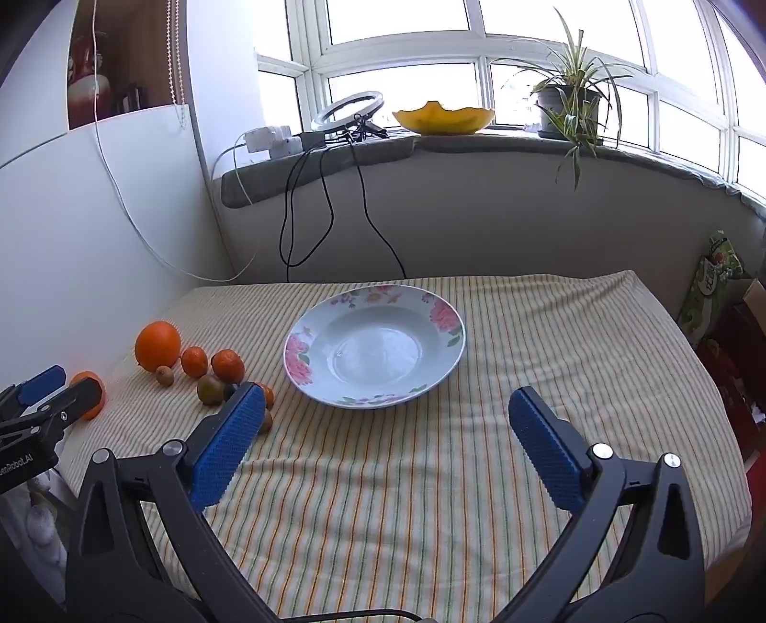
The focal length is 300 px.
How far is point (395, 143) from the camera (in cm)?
44.4
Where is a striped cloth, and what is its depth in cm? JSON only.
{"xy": [421, 507], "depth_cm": 16.4}
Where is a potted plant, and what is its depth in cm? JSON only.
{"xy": [568, 96], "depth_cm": 30.3}
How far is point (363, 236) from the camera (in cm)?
54.1
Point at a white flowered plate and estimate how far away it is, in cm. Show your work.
Position in the image: (373, 347)
Endpoints: (283, 364), (464, 329)
Apparent span = sqrt((464 - 283)^2 + (364 - 329)^2) = 184 px
Actual span ≈ 17.4 cm
Depth = focal length * actual span / apparent span = 300 * 17.4 / 184 = 28.4 cm
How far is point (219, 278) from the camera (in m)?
0.609
